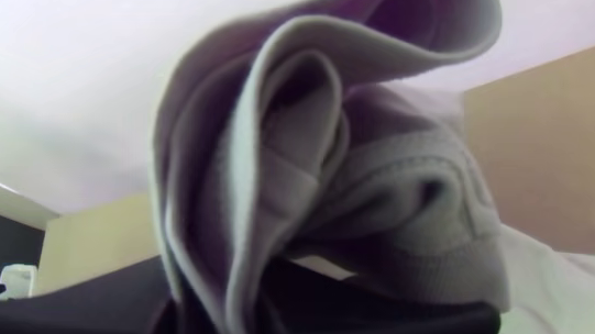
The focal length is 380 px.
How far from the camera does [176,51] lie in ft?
1.56

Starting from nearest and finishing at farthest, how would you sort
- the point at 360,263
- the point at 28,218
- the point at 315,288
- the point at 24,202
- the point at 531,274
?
the point at 315,288
the point at 360,263
the point at 531,274
the point at 24,202
the point at 28,218

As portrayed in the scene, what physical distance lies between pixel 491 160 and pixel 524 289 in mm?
132

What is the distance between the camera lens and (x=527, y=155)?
30.9 centimetres

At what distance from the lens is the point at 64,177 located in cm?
86.9

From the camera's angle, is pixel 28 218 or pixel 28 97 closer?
pixel 28 97

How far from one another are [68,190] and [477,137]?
1.05 metres

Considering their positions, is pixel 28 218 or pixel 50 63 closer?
pixel 50 63

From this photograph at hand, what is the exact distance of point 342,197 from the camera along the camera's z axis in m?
0.09

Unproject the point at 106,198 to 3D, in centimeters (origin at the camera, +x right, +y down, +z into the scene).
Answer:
(-54.7, 9.5, 99.0)

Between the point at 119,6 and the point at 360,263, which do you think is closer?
the point at 360,263

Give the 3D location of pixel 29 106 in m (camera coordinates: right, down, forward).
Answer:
(-0.500, -0.115, 0.576)

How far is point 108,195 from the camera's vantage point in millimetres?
966

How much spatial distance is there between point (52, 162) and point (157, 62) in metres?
0.52

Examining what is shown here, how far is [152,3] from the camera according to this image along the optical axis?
40.0 cm

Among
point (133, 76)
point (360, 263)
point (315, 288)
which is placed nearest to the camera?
point (315, 288)

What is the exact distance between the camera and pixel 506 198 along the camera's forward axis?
0.31 metres

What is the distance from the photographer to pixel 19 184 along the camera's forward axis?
3.073 ft

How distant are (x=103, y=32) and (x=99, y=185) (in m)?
0.59

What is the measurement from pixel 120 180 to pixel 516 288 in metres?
0.87

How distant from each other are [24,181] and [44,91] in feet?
1.87

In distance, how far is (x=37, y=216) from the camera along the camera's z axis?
1.29m

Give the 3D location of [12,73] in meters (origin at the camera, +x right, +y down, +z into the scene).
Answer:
(-0.468, -0.159, 0.486)
